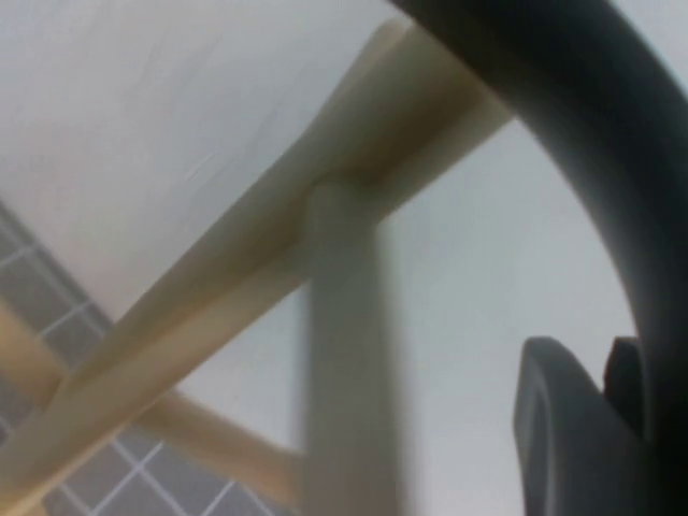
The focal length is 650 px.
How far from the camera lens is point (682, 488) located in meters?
0.074

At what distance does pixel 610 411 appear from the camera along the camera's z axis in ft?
0.291

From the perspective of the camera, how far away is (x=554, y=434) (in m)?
0.085

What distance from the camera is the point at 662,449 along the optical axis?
3.23 inches

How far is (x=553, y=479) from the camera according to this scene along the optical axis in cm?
7.4

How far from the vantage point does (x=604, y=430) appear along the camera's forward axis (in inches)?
3.29

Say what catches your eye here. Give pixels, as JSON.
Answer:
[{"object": "wooden peg", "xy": [344, 356]}, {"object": "headband", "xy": [570, 108]}]

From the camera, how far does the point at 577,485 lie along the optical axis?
0.071 metres

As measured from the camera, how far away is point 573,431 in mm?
84
